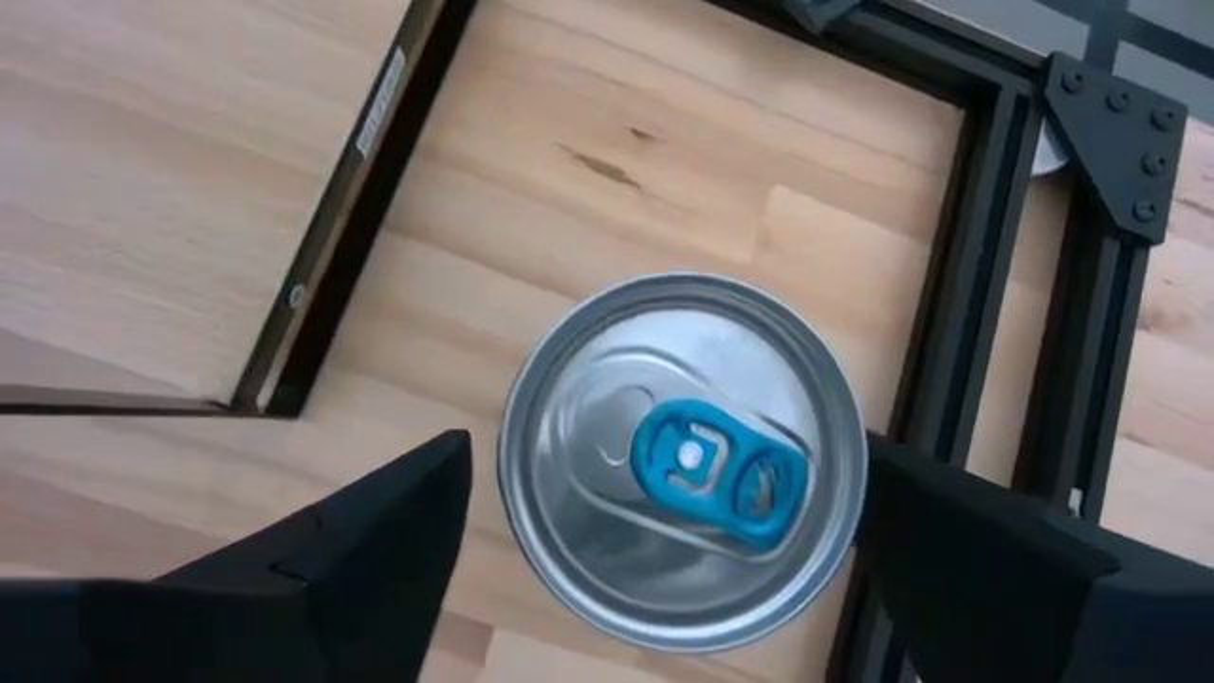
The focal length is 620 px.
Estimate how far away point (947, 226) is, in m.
0.25
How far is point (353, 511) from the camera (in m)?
0.07
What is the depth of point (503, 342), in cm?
22.1
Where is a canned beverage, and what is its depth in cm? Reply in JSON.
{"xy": [685, 456], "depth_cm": 8.7}
